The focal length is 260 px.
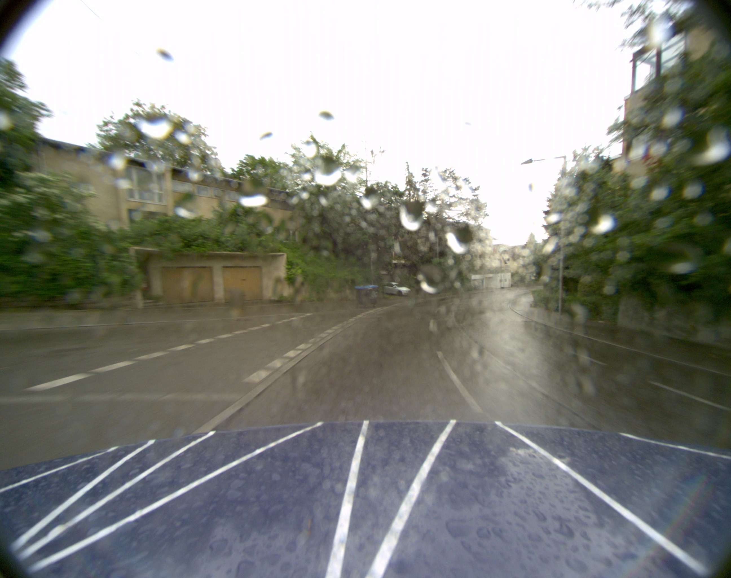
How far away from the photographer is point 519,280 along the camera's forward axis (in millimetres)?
68738

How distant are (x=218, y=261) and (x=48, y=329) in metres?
8.43

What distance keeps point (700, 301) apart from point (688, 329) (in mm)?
852

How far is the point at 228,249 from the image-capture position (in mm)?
15015

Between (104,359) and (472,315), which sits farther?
(472,315)

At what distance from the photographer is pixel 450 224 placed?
4638cm

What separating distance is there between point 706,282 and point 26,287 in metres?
19.9

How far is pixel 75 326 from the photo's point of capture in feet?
26.2

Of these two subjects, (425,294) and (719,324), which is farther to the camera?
(425,294)

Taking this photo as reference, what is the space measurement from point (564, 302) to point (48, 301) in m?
22.5

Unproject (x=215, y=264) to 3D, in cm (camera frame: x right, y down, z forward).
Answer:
(-906, -165, 1529)

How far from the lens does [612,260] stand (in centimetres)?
829

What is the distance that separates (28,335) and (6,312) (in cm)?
433

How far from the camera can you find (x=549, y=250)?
16880mm

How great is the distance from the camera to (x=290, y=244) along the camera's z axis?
21988mm

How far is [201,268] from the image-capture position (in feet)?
49.1

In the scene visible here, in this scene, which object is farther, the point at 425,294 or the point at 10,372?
the point at 425,294

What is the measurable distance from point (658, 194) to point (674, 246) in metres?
1.36

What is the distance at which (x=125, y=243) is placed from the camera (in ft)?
42.4

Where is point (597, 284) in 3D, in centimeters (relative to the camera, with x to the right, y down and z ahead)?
(1154, -37, 1285)

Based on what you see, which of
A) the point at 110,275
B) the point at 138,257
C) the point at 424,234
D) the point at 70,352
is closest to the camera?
the point at 70,352

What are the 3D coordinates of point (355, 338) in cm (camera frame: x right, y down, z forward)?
(-38, 148, 822)

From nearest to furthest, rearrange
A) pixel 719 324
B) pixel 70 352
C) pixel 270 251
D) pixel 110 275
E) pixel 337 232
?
1. pixel 70 352
2. pixel 719 324
3. pixel 110 275
4. pixel 270 251
5. pixel 337 232
